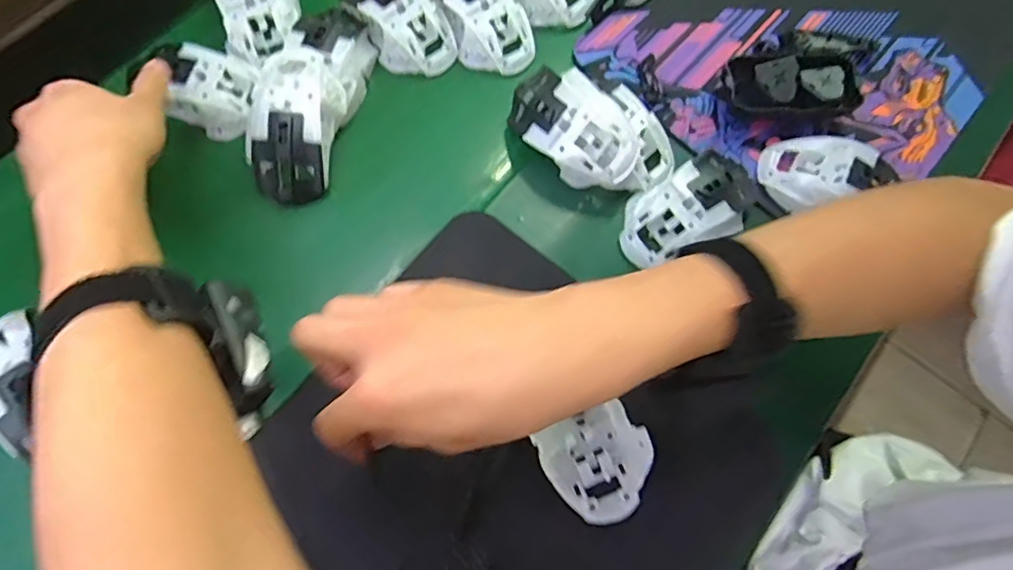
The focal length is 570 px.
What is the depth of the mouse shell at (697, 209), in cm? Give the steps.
Edges: (620, 248), (754, 181)
Actual size ≈ 11.4 cm
Size in the image = √((754 - 620)² + (248 - 181)²) = 150 px
Depth = focal length × actual size / size in the image = 570 × 11.4 / 150 = 43.3 cm
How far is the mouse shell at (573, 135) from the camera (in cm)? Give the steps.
Edges: (518, 86), (624, 188)
Actual size ≈ 11.3 cm
Size in the image = √((624 - 518)² + (188 - 86)²) = 147 px
Depth = focal length × actual size / size in the image = 570 × 11.3 / 147 = 43.8 cm
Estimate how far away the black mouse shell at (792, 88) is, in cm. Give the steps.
Edges: (724, 84), (858, 84)
Actual size ≈ 11.2 cm
Size in the image = 858 - 724 = 134 px
Depth = focal length × actual size / size in the image = 570 × 11.2 / 134 = 47.6 cm
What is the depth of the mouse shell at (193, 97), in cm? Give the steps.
Edges: (142, 61), (251, 97)
Actual size ≈ 9.2 cm
Size in the image = √((251 - 142)² + (97 - 61)²) = 115 px
Depth = focal length × actual size / size in the image = 570 × 9.2 / 115 = 45.6 cm
